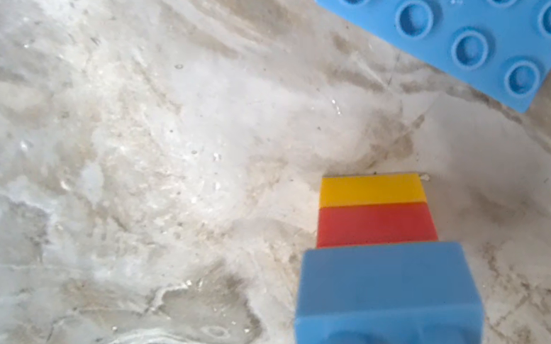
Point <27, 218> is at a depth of 17.4 centimetres.
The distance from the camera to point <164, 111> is 15.4 centimetres.
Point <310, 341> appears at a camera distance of 8.0 centimetres.
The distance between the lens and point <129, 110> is 15.5 centimetres.
